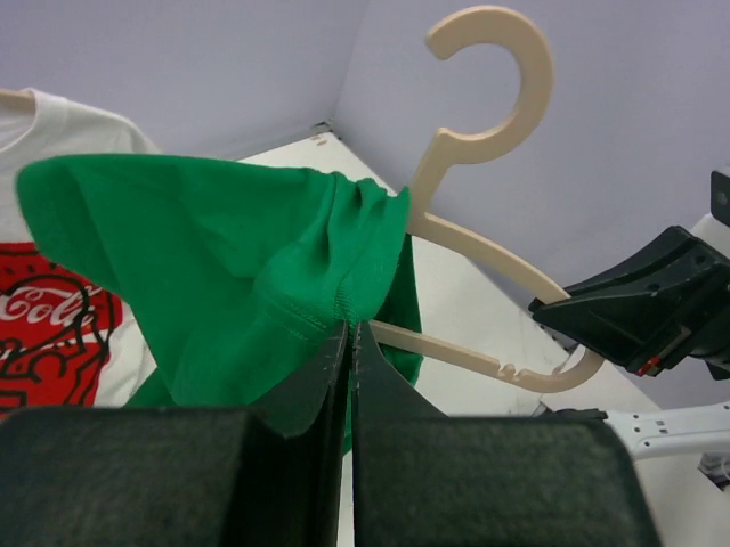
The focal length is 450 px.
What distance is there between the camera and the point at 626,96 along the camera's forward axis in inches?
25.43

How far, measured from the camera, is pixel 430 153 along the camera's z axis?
0.25 meters

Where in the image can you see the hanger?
[444, 160]

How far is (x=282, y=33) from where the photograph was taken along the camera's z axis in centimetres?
76.4

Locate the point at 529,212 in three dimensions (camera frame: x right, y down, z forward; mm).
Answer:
(292, -119, 823)

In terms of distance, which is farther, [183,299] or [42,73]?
[42,73]

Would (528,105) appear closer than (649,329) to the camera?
Yes

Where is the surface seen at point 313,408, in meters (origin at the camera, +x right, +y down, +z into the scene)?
(-0.011, 0.024, 0.082)

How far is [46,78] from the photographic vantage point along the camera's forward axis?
0.55 meters

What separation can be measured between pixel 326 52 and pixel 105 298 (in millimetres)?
627

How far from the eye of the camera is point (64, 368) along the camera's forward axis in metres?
0.53

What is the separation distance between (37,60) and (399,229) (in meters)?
0.57

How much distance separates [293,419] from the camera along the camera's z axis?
0.08 m

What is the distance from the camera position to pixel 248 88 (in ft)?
2.62

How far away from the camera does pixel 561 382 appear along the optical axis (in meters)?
0.35

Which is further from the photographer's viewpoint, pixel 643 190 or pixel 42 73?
pixel 643 190

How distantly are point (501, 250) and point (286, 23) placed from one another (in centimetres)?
67.0

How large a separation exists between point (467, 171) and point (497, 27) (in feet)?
2.27
